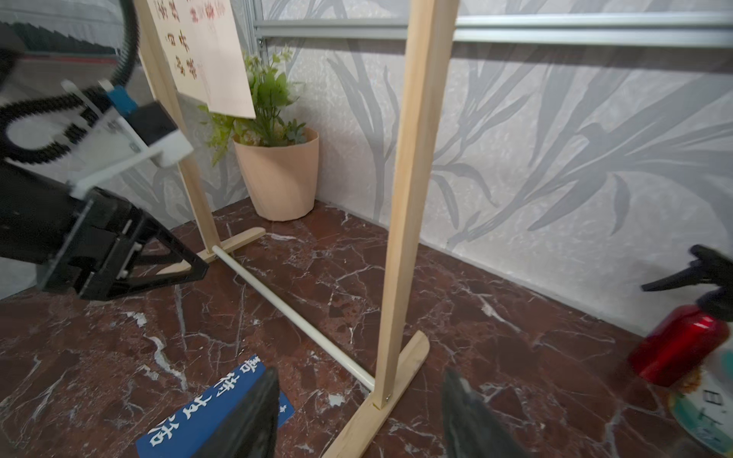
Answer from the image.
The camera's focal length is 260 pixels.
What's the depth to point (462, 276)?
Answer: around 51.6 centimeters
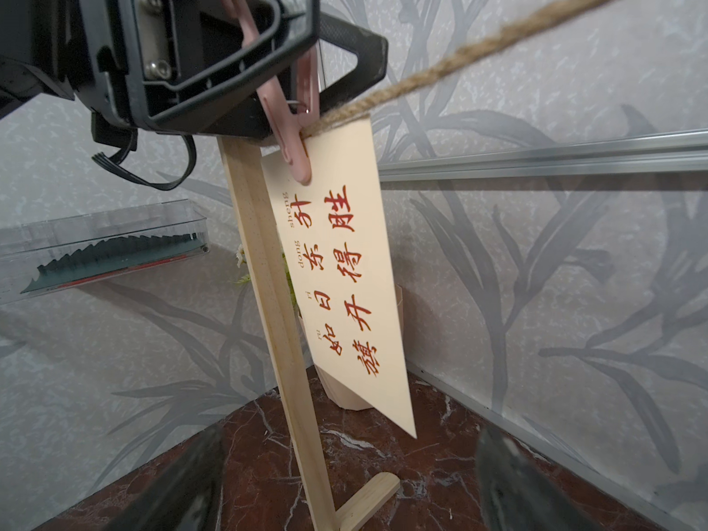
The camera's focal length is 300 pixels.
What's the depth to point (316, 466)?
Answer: around 31.8 centimeters
